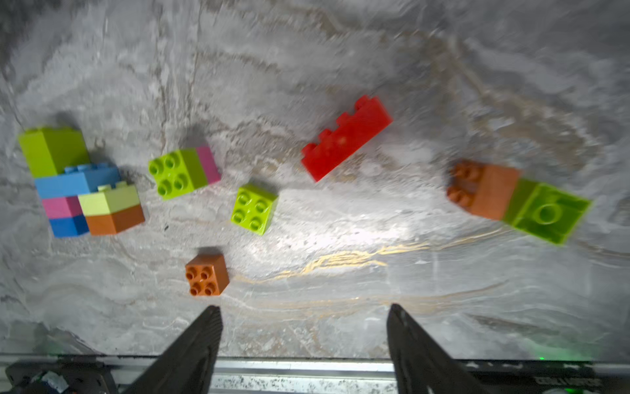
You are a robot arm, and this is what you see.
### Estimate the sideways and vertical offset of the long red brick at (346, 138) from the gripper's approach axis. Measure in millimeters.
The sideways and vertical offset from the gripper's axis to the long red brick at (346, 138) is 26 millimeters right and 52 millimeters up.

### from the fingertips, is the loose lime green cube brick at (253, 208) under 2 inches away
No

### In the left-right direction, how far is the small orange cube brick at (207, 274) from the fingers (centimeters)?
9.6 centimeters left to line up with the small orange cube brick at (207, 274).

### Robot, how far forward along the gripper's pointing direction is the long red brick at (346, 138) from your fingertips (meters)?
Roughly 0.087 meters.

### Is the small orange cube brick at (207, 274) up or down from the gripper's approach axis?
In the gripper's own frame, pointing straight at the small orange cube brick at (207, 274) requires the gripper to move down.

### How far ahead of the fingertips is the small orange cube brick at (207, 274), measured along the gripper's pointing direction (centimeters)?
About 9.4 centimeters.

